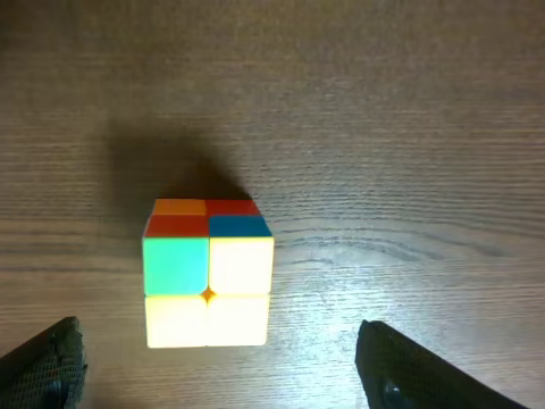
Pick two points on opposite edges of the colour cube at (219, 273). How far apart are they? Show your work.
Physical size ≈ 4.9 cm
Edge pixels: (144, 273), (270, 273)
Size in pixels = 270 - 144 = 126 px
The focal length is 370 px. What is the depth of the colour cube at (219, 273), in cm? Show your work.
Depth = focal length · physical size / size in pixels = 370 · 4.9 / 126 = 14.4 cm
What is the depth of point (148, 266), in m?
0.14
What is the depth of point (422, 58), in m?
0.18
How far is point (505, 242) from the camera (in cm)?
21.0
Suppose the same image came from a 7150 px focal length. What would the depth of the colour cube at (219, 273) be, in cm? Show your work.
Depth = focal length · physical size / size in pixels = 7150 · 4.9 / 126 = 278.1 cm
